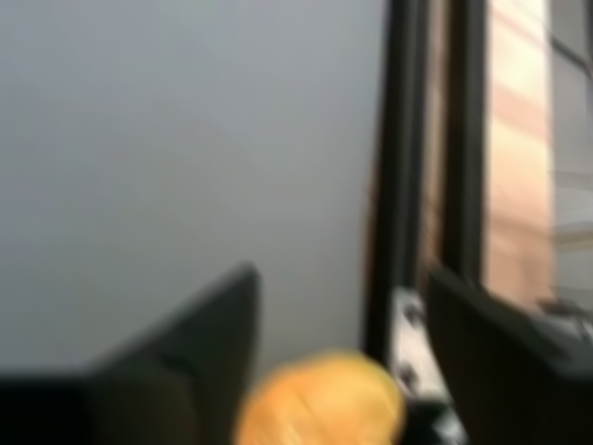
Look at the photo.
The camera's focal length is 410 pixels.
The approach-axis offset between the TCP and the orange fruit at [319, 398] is 2.5 centimetres.
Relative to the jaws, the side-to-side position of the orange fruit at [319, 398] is 0.7 centimetres left.
